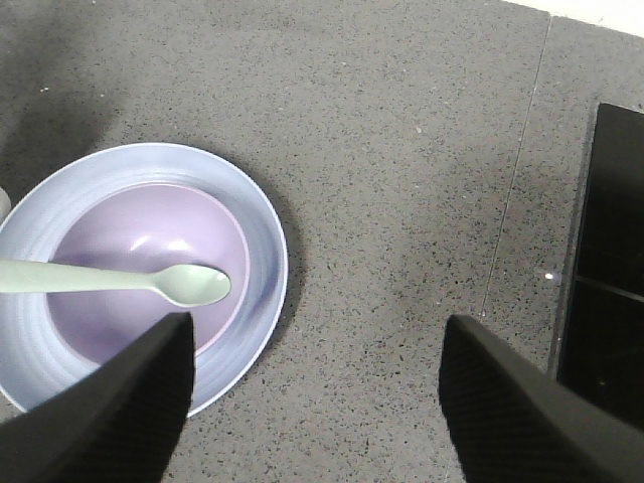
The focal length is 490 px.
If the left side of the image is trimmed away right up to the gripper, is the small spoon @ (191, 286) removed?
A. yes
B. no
A. yes

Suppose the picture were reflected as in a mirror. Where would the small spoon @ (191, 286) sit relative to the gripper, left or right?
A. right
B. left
A. right

